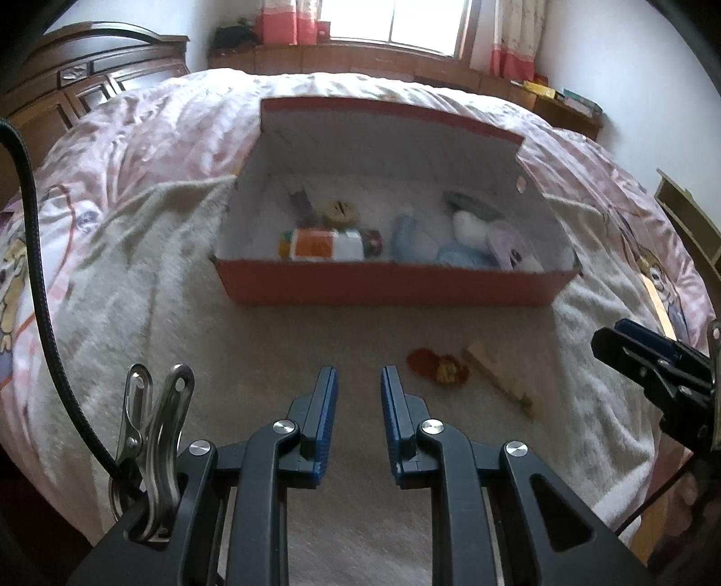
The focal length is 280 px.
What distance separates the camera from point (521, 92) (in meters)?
1.574

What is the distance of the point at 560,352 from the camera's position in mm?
191

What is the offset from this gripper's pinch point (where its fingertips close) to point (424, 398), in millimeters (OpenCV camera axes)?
(40, 25, 32)

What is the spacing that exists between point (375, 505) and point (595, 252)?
40.8 cm

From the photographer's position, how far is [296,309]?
7.30 inches

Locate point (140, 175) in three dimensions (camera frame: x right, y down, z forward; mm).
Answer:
(-312, -180, 266)

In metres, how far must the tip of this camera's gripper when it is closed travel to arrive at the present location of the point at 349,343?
0.048

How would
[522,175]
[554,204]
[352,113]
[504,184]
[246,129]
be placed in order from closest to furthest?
[352,113], [522,175], [504,184], [554,204], [246,129]

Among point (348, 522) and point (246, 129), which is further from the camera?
point (246, 129)

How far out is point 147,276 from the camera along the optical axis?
0.179 metres

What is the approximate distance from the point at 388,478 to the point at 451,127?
298 millimetres

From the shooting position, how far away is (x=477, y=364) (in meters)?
0.171

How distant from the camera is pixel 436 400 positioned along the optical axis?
0.533 ft

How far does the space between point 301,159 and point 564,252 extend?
10.59 inches

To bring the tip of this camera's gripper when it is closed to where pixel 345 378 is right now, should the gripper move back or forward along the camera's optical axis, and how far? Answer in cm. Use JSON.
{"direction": "forward", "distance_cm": 3.4}

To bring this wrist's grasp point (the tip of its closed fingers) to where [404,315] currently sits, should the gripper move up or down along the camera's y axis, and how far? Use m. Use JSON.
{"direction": "up", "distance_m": 0.026}

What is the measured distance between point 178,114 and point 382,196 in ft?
1.847

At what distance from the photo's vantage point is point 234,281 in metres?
0.157

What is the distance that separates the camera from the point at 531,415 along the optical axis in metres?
0.160

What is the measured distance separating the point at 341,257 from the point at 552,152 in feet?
1.738

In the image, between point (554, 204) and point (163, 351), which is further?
point (554, 204)

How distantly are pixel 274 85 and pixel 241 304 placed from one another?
58.1cm

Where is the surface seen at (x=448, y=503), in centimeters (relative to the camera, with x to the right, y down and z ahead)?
(2.0, 4.6, 4.9)

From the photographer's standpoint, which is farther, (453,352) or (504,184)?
(504,184)

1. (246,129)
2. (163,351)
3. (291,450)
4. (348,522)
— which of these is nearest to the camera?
(291,450)

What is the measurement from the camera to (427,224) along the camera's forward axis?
244 mm

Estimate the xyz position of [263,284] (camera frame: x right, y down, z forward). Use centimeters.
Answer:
(-6.0, -1.1, 16.2)
